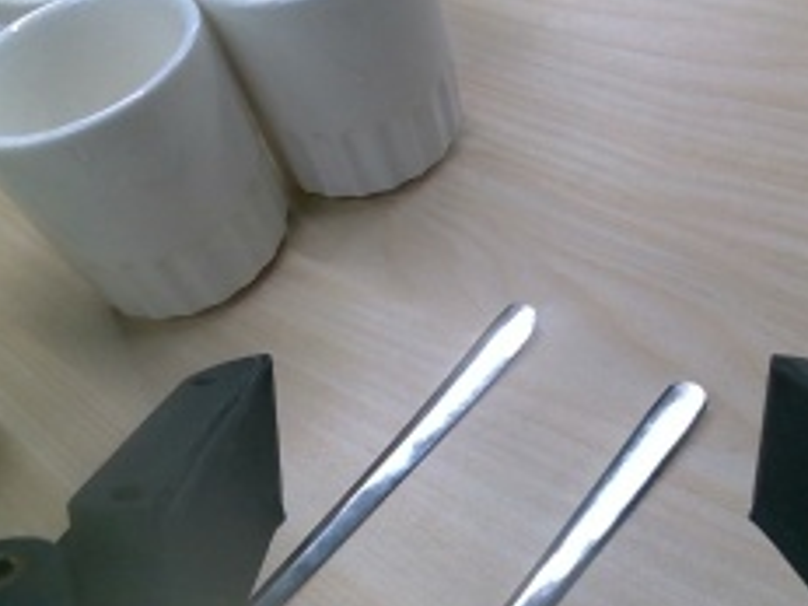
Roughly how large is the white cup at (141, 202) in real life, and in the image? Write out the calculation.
Physical span ≈ 8.5 cm
Edges: (44, 8), (194, 309)
Span in pixels = √((194 - 44)² + (309 - 8)²) = 336 px
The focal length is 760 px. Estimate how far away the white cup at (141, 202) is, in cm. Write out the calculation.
Depth = focal length × physical span / span in pixels = 760 × 8.5 / 336 = 19.2 cm
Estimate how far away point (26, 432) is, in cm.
20.4
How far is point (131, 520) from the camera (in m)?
0.06
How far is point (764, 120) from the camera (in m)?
0.22
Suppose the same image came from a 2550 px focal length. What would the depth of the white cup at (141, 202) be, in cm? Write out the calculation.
Depth = focal length × physical span / span in pixels = 2550 × 8.5 / 336 = 64.5 cm
